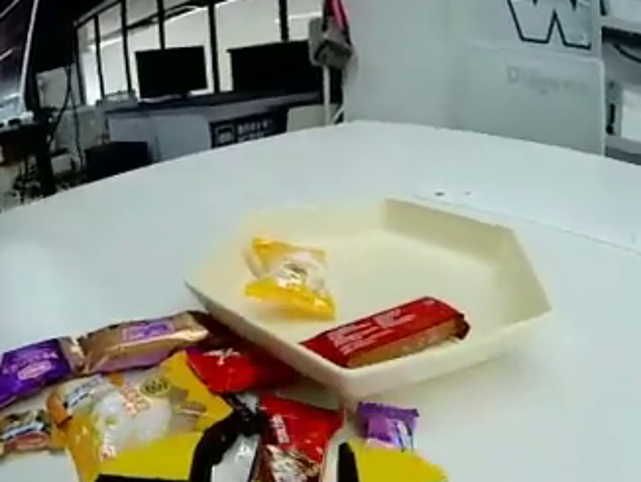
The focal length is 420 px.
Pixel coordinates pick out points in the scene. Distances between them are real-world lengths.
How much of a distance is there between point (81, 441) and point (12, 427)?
0.042m

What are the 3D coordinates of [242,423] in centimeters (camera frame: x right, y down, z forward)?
(-3.0, 7.5, 15.5)

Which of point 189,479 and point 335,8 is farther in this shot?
point 335,8

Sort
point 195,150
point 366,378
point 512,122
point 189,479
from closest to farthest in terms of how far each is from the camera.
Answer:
point 189,479 < point 366,378 < point 512,122 < point 195,150

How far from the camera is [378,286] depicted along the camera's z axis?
274 mm

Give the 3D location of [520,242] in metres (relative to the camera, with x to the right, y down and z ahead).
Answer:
(0.137, 0.000, 0.260)

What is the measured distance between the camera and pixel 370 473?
8.6cm

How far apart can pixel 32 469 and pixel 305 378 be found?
13.6 cm

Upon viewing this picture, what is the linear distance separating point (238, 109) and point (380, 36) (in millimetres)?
1056

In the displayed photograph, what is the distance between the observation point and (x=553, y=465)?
13.7 cm

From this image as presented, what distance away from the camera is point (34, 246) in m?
0.356

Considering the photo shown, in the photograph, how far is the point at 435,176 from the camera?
56.4cm

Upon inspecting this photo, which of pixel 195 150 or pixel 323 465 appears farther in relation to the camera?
pixel 195 150

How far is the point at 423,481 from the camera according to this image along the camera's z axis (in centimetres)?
8.2

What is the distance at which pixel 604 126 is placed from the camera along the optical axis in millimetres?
886

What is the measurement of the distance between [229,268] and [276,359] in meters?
0.085

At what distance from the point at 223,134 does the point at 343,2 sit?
126.3cm

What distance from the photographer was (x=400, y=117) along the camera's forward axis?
8.482 ft

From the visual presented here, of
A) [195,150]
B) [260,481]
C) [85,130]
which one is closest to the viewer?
[260,481]

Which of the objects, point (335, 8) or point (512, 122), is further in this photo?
point (335, 8)

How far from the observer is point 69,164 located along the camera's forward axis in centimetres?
399.9

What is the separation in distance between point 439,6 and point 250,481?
8.948 ft

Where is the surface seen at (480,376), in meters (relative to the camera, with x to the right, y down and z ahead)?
(0.084, 0.068, 0.194)
